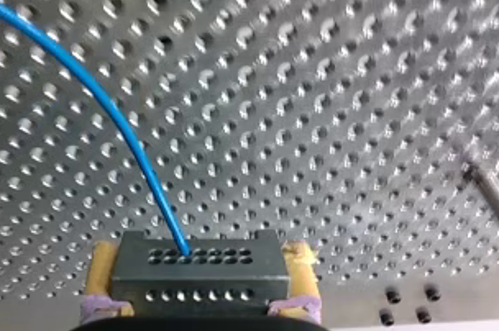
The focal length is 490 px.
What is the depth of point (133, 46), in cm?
23.9
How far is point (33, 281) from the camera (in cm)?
36.1
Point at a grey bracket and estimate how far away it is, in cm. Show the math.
Pixel: (225, 281)
Edge pixels: (114, 273), (286, 273)
Size in pixels = 286 - 114 = 172 px
Actual size ~ 3.8 cm
Distance from the camera = focal length * actual size / size in pixels = 490 * 3.8 / 172 = 10.8 cm
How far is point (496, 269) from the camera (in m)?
0.356
